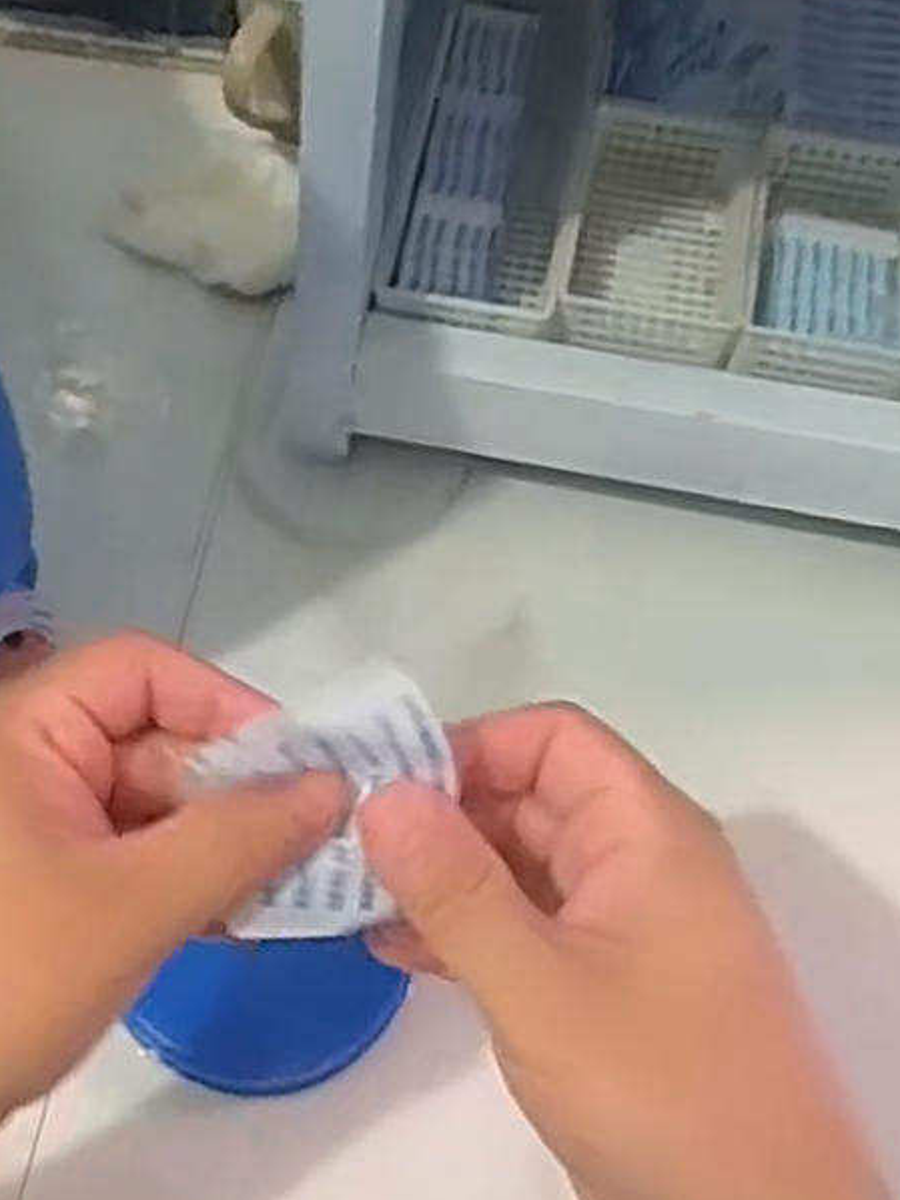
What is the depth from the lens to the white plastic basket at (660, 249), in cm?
60.0
